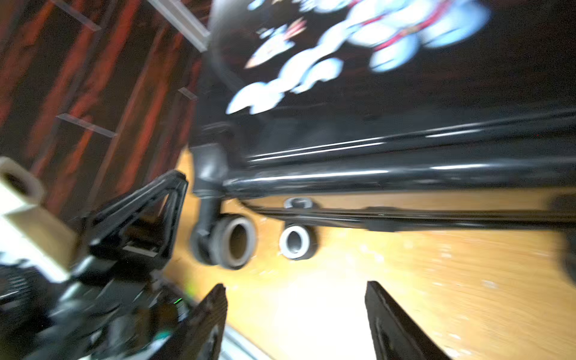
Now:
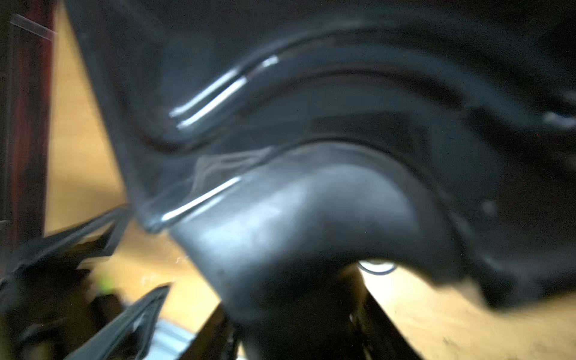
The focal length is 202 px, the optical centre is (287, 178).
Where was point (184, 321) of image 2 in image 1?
[255, 341]
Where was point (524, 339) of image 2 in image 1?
out of view
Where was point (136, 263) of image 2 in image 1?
[218, 273]
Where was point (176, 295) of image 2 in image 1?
[251, 310]
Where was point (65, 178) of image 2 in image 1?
hidden
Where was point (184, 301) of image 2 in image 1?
[258, 318]
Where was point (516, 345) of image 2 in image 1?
out of view
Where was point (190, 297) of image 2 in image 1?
[265, 315]
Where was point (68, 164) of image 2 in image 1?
hidden
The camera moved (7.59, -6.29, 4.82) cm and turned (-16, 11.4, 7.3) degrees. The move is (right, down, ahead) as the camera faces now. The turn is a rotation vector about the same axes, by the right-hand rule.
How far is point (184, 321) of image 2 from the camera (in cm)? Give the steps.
Match in image 1: (255, 341)
Lens distortion: small, but non-square pixels can throw off triangulation
Depth by eye ≈ 35.7 cm
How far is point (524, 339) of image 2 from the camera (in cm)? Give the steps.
Match in image 1: out of view, so can't triangulate
Depth by eye ≈ 20.2 cm
